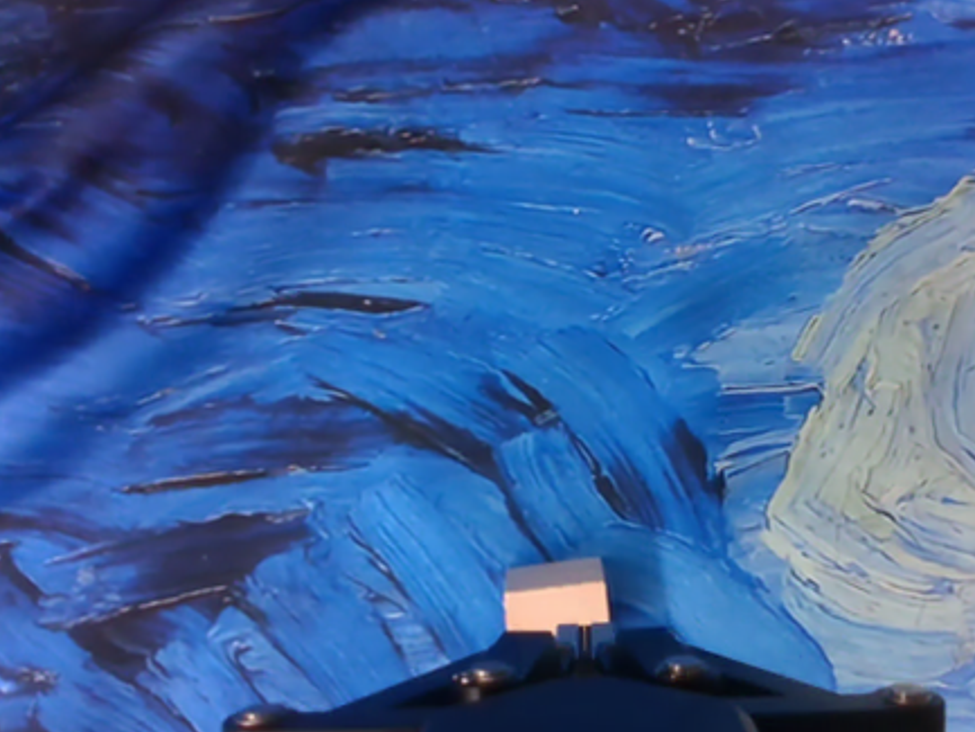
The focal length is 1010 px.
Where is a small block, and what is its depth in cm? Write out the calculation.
Pixel: (555, 588)
Edge pixels: (506, 604), (606, 589)
Size in pixels = √((606 − 506)² + (604 − 589)²) = 101 px
Real size ≈ 2.9 cm
Depth = focal length × real size / size in pixels = 1010 × 2.9 / 101 = 29.0 cm
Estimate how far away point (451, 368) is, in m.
0.318
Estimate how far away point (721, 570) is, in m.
0.325
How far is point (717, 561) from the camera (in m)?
0.325
